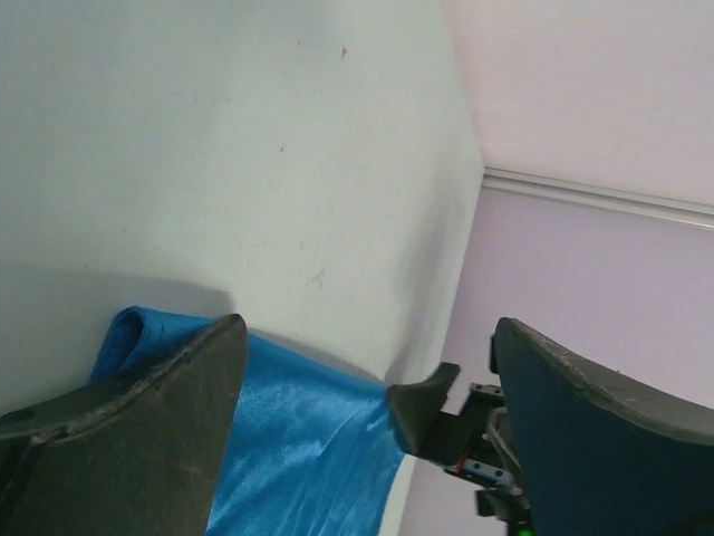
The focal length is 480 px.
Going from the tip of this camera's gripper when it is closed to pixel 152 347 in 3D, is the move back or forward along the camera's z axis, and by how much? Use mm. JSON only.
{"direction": "back", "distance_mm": 37}

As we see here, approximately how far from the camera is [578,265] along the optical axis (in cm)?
73.9

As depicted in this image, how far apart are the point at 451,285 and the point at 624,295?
0.28m

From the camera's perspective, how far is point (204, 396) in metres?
0.12

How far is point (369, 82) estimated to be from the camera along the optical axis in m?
0.21

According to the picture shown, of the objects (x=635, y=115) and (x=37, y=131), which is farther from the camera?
(x=635, y=115)

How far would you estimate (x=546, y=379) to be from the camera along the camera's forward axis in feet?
0.34

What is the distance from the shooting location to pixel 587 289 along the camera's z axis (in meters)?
0.73

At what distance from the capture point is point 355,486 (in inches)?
14.63

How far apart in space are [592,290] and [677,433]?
2.448ft

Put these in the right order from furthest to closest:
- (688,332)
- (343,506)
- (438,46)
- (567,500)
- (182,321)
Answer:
(688,332), (343,506), (438,46), (182,321), (567,500)

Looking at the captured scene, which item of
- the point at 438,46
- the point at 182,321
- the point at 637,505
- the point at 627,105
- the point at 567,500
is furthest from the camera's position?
the point at 627,105

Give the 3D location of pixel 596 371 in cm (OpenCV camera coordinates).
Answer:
(4.9, 2.1, 9.6)

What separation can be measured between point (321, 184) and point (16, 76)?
12.2 cm

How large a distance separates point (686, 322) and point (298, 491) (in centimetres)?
68.4

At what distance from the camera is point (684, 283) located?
694 millimetres

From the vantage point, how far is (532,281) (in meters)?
0.76

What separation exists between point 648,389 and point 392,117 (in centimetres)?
19.9

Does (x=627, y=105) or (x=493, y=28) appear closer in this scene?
(x=493, y=28)

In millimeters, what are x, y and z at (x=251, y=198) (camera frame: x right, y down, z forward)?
(-31, -21, 145)

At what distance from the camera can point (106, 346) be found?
0.344 feet

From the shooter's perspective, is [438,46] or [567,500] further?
[438,46]

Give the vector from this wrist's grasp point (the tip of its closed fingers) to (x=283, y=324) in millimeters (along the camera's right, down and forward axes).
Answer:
(-31, 3, 38)

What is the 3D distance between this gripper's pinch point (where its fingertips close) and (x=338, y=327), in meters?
0.10

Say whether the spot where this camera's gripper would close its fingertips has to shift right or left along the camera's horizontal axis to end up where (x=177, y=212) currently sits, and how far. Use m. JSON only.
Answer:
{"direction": "left", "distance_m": 0.046}

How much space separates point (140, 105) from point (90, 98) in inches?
0.46

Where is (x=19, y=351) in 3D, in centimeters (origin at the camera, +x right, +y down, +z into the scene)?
(-6.0, 1.5, 8.6)
